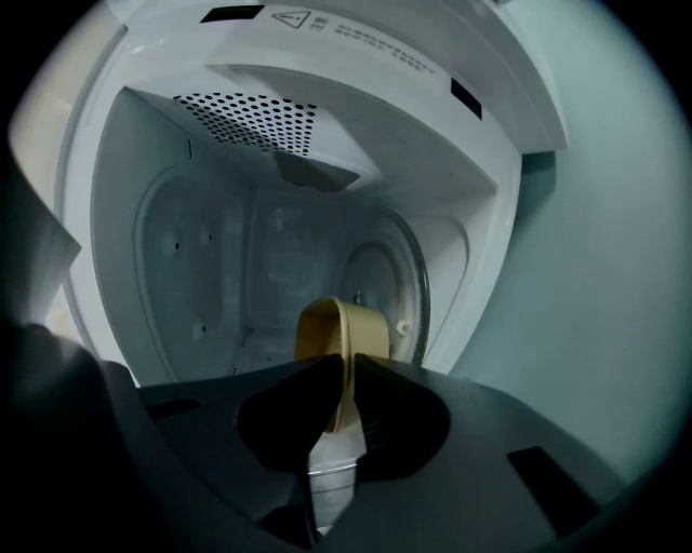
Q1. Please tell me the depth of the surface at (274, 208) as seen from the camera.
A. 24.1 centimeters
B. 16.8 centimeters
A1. A

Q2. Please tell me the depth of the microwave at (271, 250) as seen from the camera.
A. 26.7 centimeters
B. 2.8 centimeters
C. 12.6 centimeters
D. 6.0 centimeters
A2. A

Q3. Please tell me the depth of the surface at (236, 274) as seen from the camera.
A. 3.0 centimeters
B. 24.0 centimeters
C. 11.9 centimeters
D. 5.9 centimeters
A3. B

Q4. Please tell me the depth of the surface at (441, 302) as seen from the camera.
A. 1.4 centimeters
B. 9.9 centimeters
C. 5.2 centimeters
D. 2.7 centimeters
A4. B

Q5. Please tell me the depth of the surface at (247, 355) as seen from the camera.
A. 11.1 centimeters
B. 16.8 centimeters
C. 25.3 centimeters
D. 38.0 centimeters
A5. C

